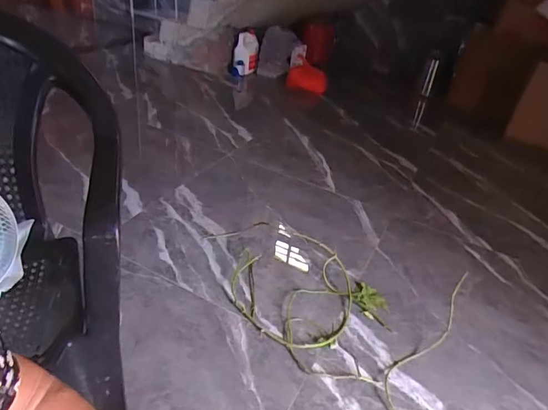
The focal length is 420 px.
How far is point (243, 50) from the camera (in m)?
1.440
